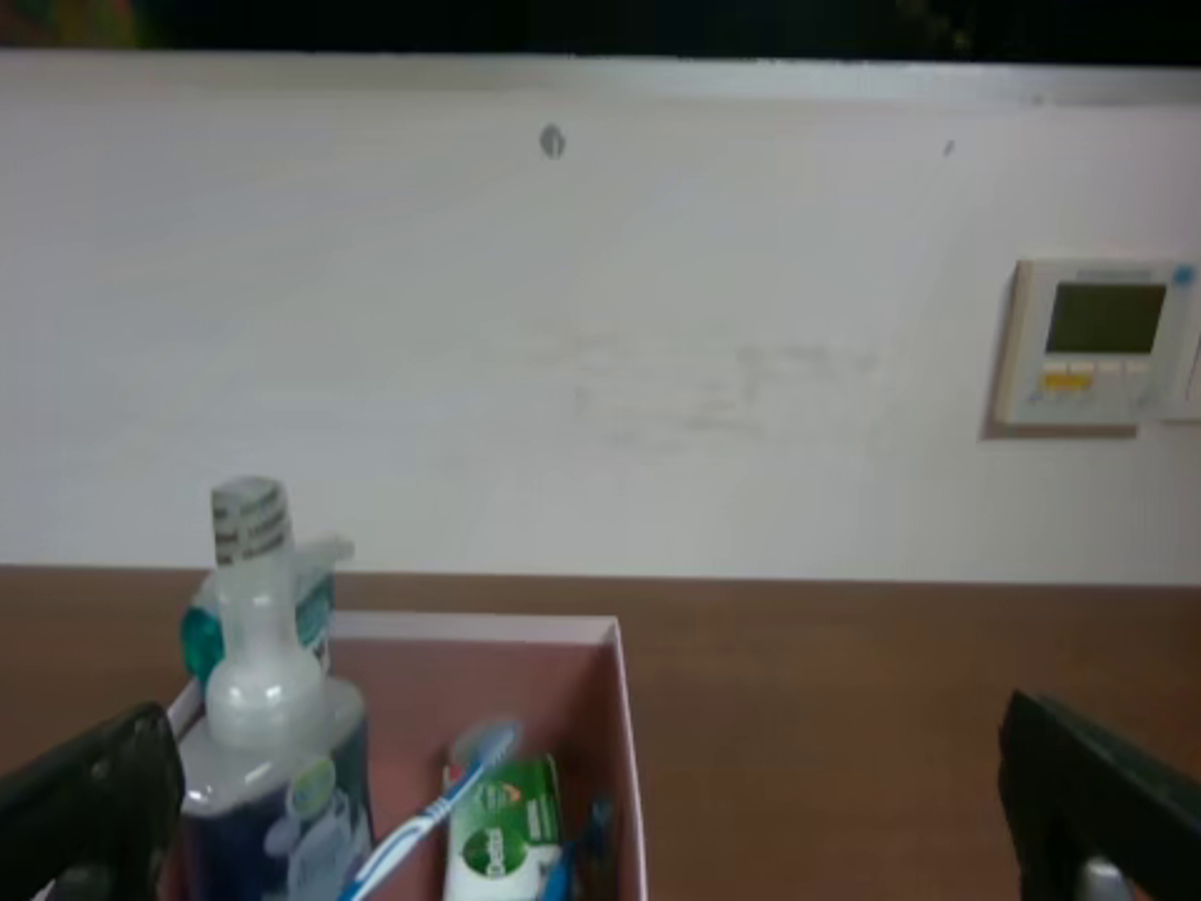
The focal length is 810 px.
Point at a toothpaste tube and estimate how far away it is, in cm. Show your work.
Pixel: (506, 814)
Edges: (449, 828), (559, 828)
Span in the image = 559 - 449 = 110 px
Physical span ≈ 4.9 cm
Depth = focal length × physical span / span in the image = 810 × 4.9 / 110 = 36.1 cm
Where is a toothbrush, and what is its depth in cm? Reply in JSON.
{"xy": [501, 737], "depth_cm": 41.2}
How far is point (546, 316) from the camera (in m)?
0.605
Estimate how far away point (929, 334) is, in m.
0.606
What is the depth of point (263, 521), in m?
0.343
